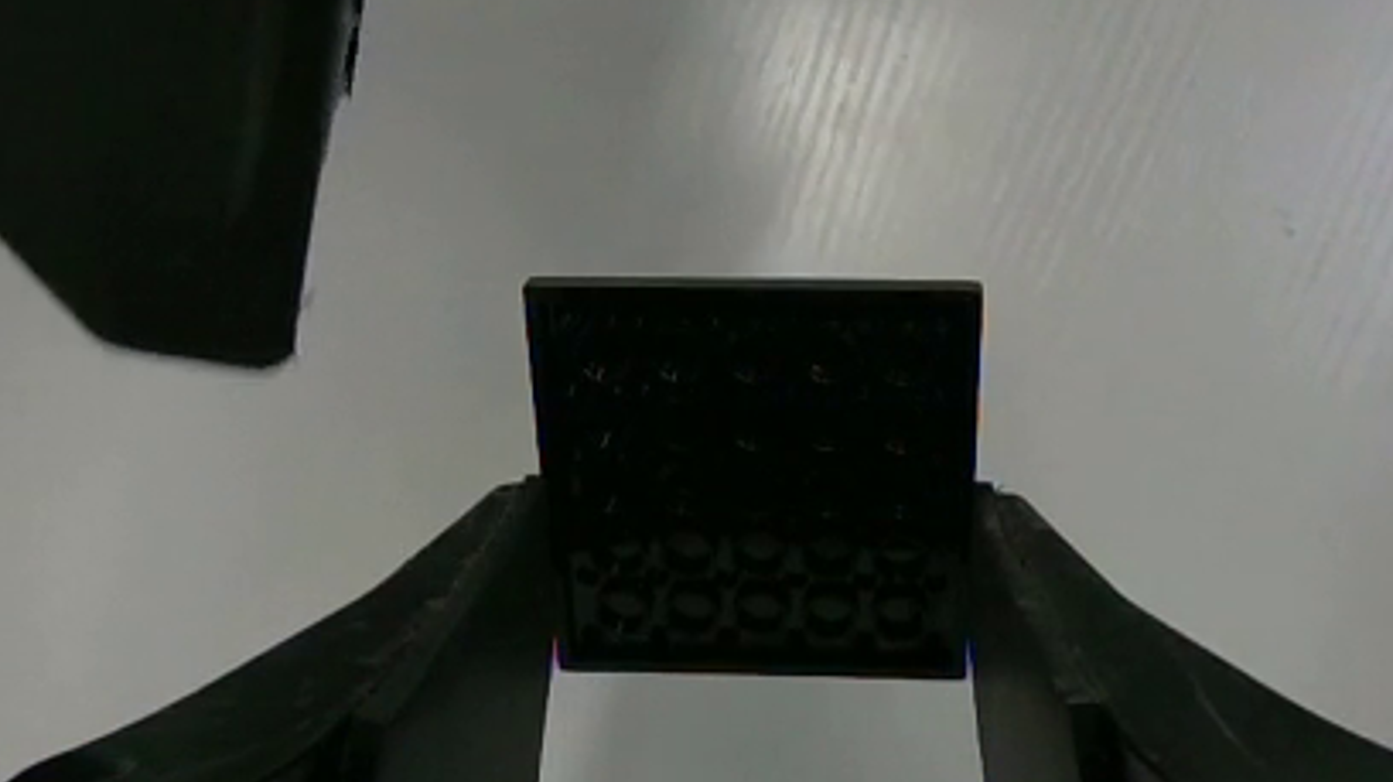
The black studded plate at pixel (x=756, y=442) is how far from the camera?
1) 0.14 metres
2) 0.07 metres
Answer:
1
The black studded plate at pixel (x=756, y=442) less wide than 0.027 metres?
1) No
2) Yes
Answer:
1
